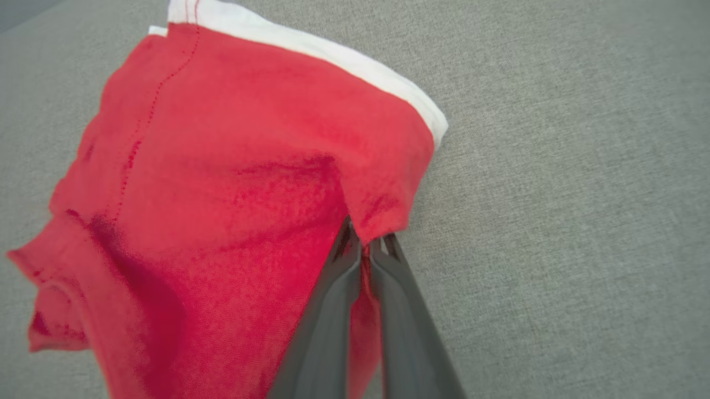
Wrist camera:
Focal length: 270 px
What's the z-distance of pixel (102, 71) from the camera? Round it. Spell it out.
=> Nineteen centimetres
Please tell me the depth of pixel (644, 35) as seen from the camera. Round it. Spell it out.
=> Fifteen centimetres
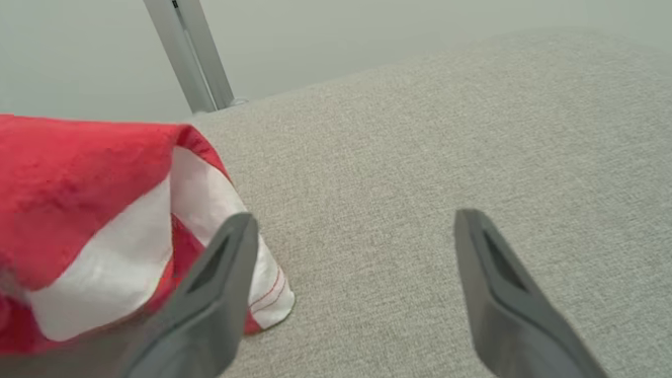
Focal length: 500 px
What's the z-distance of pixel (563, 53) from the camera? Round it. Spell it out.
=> Forty centimetres
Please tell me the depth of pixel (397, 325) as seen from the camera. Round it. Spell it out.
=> Twenty-two centimetres
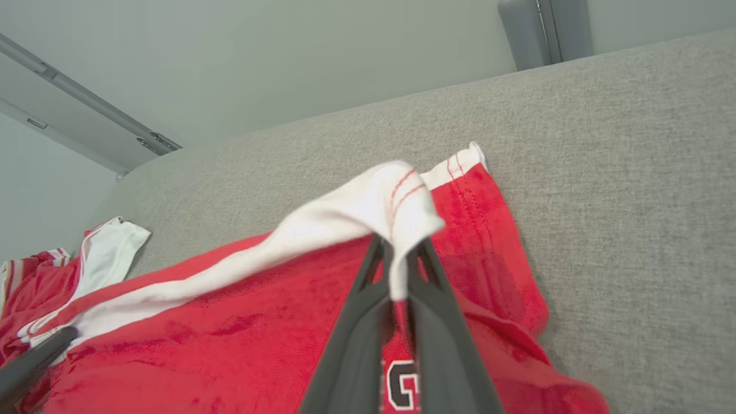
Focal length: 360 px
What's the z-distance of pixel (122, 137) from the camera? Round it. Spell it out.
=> Ninety centimetres
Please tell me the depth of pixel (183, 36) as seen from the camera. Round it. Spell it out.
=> Sixty-one centimetres
